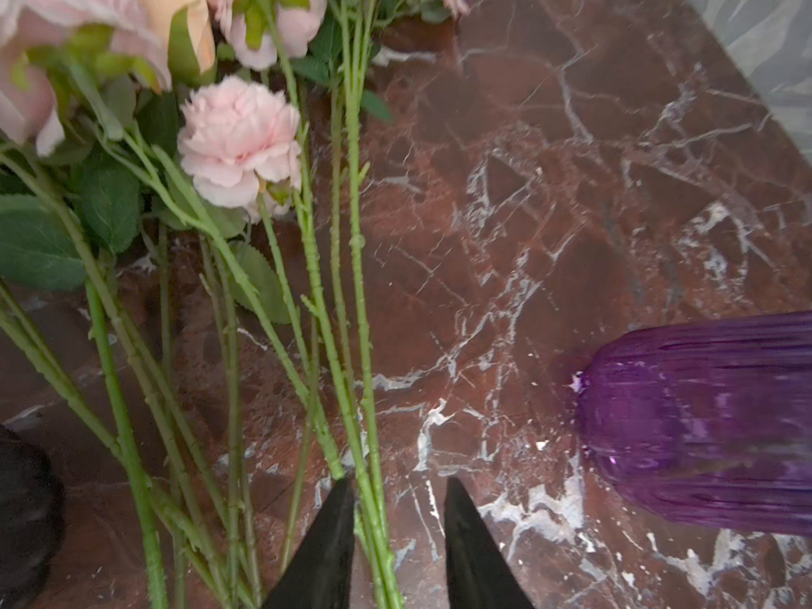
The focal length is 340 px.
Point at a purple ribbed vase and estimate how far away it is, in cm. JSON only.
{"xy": [733, 417], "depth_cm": 15.1}
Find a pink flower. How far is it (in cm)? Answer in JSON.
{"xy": [239, 146], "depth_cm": 17.2}
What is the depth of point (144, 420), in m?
0.181
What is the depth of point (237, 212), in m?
0.189
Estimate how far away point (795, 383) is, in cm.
13.1
